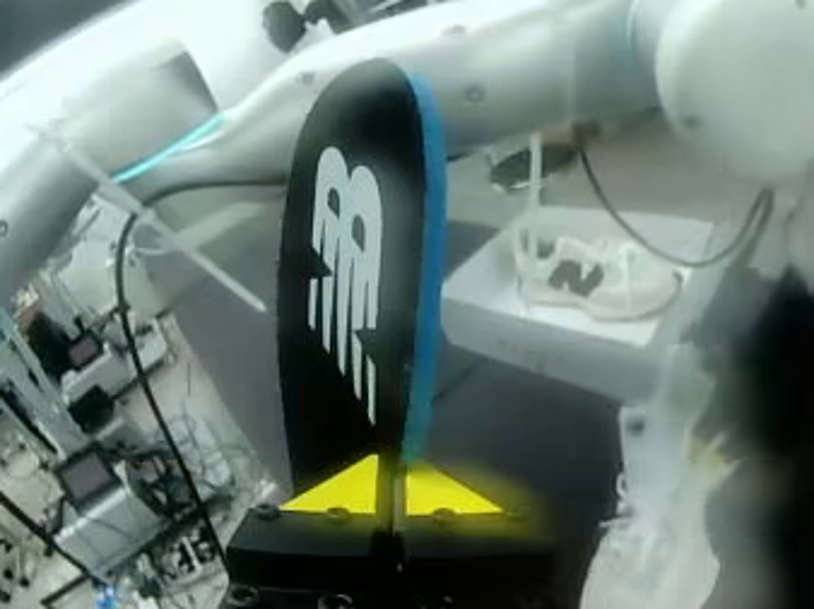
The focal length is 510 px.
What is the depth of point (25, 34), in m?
3.243
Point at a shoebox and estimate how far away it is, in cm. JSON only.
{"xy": [610, 357], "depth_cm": 56.6}
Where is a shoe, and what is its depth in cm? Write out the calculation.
Location: (603, 278)
Edge pixels: (588, 315), (602, 239)
Size in pixels = sqrt((602 - 588)^2 + (315 - 239)^2) = 77 px
Actual size ≈ 11.8 cm
Distance = focal length * actual size / size in pixels = 510 * 11.8 / 77 = 78.2 cm
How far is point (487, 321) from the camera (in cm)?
72.5
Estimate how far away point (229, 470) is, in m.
1.942
